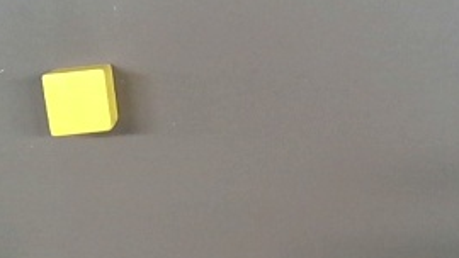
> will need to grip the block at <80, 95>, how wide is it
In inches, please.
Something like 2.1 inches.
